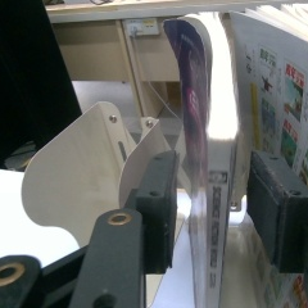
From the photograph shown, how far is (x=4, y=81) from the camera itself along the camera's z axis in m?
1.38

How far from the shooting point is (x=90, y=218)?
33.7cm

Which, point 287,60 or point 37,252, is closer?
point 287,60

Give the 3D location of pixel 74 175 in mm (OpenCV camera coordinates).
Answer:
(-82, 22, 306)

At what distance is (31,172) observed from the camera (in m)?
0.25

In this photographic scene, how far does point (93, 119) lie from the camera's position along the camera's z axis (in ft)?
1.06

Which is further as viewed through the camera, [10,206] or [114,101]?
[114,101]

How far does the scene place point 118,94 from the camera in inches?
91.41

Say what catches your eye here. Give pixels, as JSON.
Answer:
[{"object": "purple-covered book", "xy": [199, 128]}]

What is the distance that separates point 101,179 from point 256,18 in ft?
0.82

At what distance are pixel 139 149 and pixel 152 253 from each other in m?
0.20

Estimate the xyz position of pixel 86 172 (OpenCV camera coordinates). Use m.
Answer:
(-0.074, 0.021, 0.323)

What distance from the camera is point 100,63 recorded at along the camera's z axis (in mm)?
1664

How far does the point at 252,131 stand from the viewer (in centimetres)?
24.0

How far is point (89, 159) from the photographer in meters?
0.33

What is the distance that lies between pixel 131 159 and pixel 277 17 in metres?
0.16

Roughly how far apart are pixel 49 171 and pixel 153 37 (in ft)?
4.43

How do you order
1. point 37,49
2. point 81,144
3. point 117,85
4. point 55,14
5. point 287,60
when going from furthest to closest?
point 117,85
point 55,14
point 37,49
point 81,144
point 287,60
